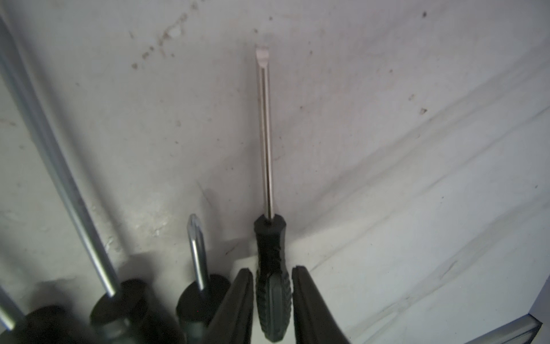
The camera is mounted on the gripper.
[INFO] depth of the small screwdriver at [273, 295] (centimeters): 8.6
